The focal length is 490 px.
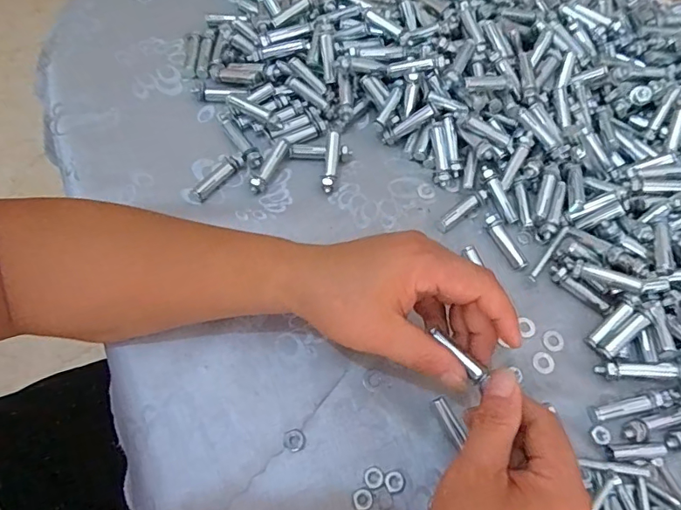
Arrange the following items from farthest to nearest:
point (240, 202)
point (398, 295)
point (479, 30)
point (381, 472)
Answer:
1. point (479, 30)
2. point (240, 202)
3. point (381, 472)
4. point (398, 295)

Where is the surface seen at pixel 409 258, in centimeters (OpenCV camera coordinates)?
(3.9, 0.2, 28.1)

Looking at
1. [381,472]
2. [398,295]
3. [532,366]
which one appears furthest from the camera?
[532,366]

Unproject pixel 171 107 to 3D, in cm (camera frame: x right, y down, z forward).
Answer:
(-15.5, -13.5, 45.4)

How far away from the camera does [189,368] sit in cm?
35.5

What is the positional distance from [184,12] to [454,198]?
331 millimetres

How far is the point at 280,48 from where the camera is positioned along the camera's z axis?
17.93 inches

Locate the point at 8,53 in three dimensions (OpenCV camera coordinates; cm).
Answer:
(-91.7, -55.6, 136.5)

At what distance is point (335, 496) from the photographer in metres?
0.326

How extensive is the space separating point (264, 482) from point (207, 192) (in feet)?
0.754

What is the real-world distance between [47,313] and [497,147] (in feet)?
1.215

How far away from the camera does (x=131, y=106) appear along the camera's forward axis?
0.454 m

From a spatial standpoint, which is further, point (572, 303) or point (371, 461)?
point (572, 303)

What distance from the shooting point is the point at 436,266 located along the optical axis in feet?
0.913

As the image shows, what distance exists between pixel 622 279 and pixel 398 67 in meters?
0.255

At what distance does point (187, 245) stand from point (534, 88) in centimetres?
32.7

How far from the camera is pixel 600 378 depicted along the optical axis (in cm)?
37.0

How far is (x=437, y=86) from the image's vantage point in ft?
1.461

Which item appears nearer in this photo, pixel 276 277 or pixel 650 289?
pixel 276 277

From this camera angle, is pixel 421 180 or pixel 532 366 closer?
pixel 532 366

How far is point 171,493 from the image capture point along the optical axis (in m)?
0.325

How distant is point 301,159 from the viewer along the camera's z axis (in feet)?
1.432

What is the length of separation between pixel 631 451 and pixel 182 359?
0.322 meters
